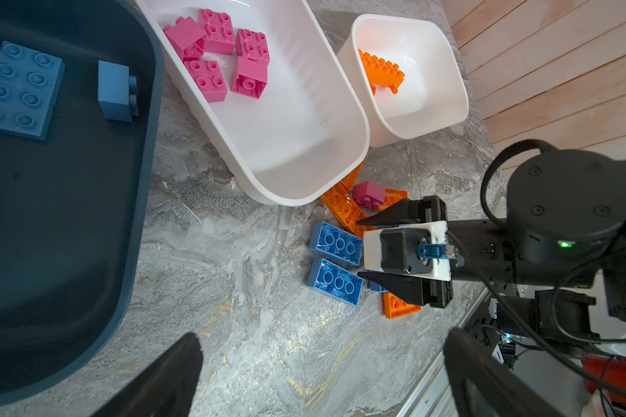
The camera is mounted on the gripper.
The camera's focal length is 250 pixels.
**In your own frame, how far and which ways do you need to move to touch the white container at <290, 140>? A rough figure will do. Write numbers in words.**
left: thirty-four millimetres; up: thirteen millimetres; forward: two hundred forty-seven millimetres

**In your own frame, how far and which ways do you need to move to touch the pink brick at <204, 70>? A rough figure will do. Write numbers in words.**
left: one hundred eleven millimetres; up: eighty-six millimetres; forward: two hundred thirteen millimetres

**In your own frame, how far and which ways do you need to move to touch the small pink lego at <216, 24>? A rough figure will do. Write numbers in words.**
left: one hundred five millimetres; up: one hundred twenty-six millimetres; forward: two hundred fifty-one millimetres

